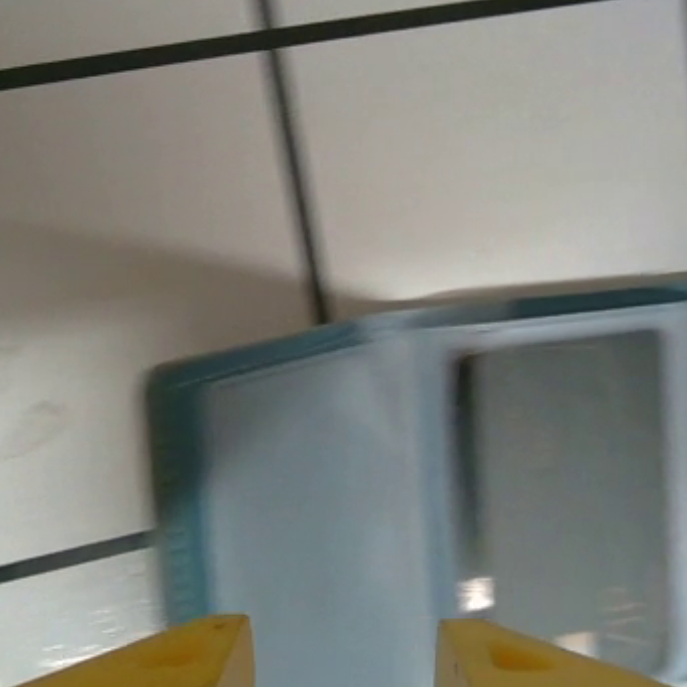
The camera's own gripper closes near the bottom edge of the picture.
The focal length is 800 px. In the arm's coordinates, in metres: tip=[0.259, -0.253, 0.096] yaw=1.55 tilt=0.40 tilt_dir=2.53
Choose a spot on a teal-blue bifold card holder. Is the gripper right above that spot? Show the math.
Teal-blue bifold card holder: at (299, 504)
Spot straight below the gripper: (262, 491)
Gap right in the image ≈ 0.007 m
Gap up in the image ≈ -0.004 m
Image right, in the arm's axes = (cos(yaw), sin(yaw)) = (cos(1.55), sin(1.55)) = (0.021, 1.000)
Image up, in the arm's axes = (-sin(yaw), cos(yaw)) = (-1.000, 0.021)
Move = gap right × image right + gap up × image up = 0.007 × (0.021, 1.000) + (-0.004) × (-1.000, 0.021) = (0.004, 0.007) m
New position = tip + move = (0.259, -0.253) + (0.004, 0.007) = (0.263, -0.246) m
Length of the move = √(0.004² + 0.007²) = 0.008 m
Lined up (within 0.02 m)? 0.008 < 0.02, so yes
